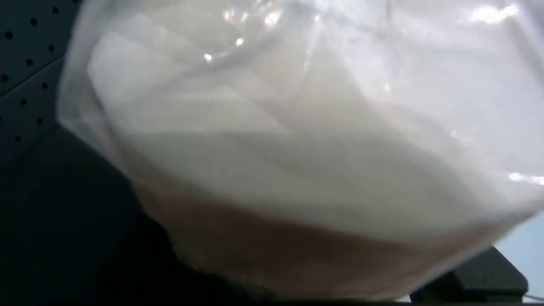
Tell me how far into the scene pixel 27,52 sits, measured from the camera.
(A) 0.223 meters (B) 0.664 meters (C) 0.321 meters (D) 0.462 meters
A
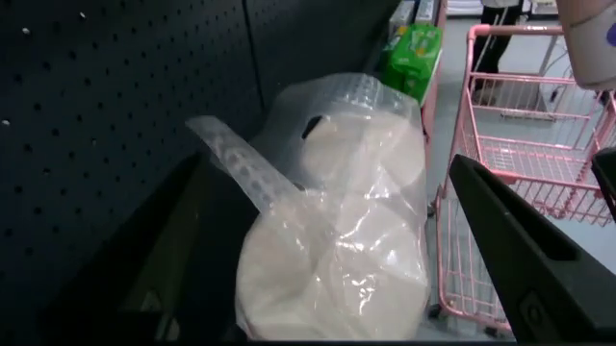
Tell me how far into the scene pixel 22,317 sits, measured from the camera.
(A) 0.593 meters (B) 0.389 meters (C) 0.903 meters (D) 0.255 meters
D
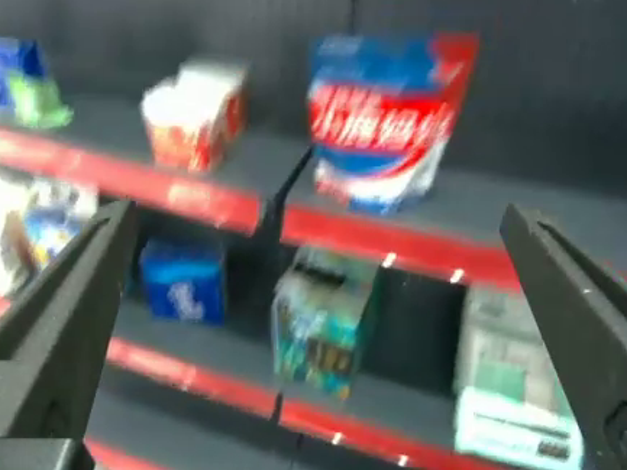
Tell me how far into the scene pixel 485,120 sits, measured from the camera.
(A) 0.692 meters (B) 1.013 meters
A
